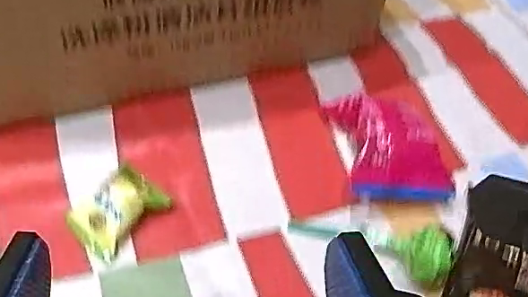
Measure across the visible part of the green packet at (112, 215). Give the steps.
Physical size ~ 4.3 cm
Endpoints: (81, 243), (150, 182)
Apparent size = sqrt((150 - 81)**2 + (243 - 182)**2) = 92 px
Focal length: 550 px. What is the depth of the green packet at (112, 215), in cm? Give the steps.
Depth = focal length * physical size / apparent size = 550 * 4.3 / 92 = 25.7 cm
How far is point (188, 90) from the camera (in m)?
0.308
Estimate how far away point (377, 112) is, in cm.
25.3
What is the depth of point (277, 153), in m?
0.277
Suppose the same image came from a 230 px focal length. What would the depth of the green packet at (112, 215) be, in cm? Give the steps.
Depth = focal length * physical size / apparent size = 230 * 4.3 / 92 = 10.8 cm
